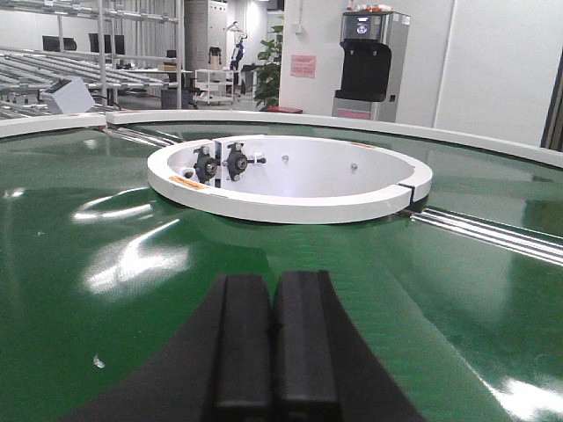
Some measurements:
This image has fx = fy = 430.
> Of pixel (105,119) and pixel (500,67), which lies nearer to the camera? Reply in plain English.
Pixel (105,119) is the nearer one.
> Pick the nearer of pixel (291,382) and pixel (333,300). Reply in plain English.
Pixel (291,382).
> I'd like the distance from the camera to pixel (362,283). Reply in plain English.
50.9 cm.
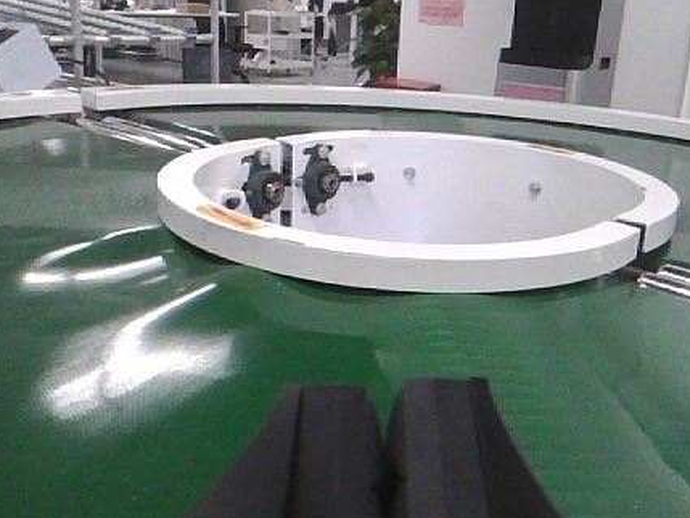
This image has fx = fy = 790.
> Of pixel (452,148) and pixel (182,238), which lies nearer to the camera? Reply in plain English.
Pixel (182,238) is the nearer one.
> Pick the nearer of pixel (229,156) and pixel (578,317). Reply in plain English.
Pixel (578,317).
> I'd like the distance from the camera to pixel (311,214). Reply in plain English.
114.8 cm.
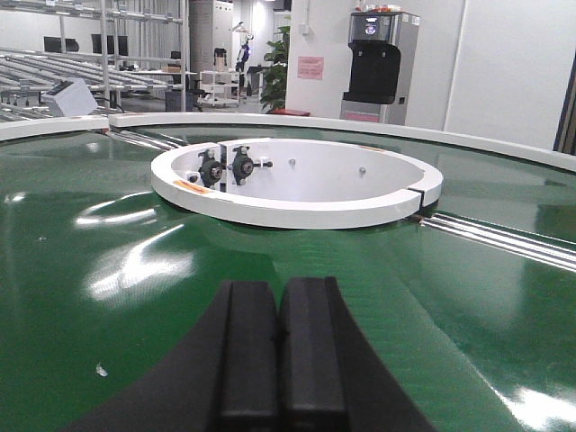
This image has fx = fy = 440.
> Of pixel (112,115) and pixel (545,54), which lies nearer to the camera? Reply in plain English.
Pixel (112,115) is the nearer one.
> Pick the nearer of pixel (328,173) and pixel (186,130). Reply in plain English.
Pixel (328,173).
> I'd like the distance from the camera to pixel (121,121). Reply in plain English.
141.0 cm.
